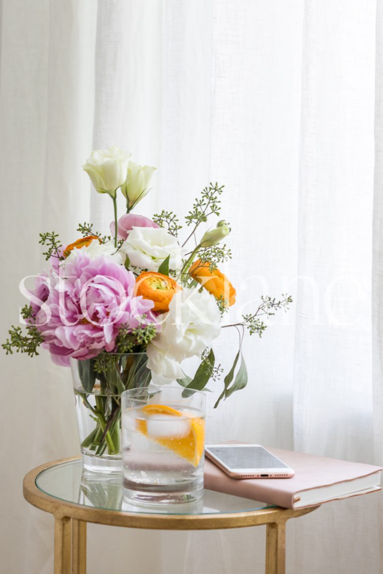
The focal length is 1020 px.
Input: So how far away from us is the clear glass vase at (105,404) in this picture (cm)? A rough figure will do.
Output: 115 centimetres
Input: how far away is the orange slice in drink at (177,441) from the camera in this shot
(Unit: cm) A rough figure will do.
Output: 107 centimetres
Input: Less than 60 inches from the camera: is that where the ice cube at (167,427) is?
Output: yes
